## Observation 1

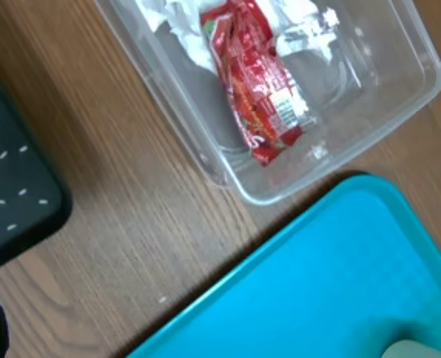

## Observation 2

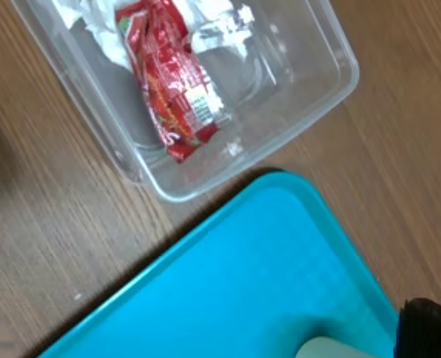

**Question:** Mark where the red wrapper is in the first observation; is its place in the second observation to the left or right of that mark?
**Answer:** left

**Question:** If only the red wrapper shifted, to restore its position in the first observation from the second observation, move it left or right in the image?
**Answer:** right

